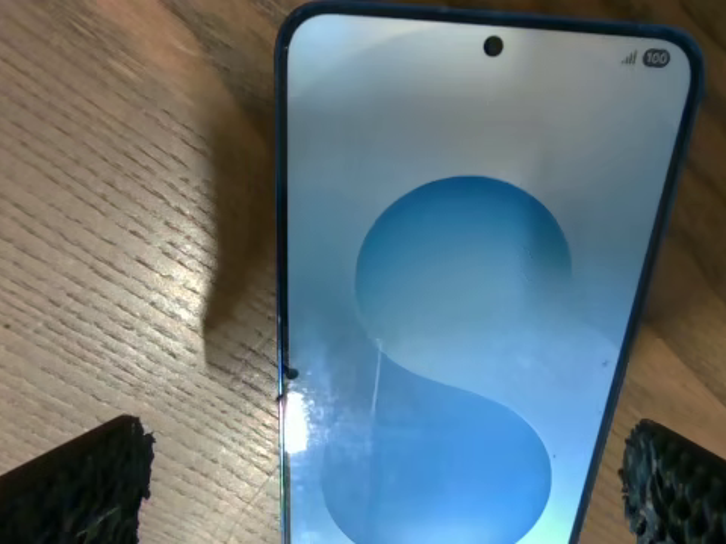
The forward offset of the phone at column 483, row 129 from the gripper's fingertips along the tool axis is 2.2 cm.
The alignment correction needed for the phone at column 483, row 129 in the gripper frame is 1.8 cm right and 5.6 cm up.
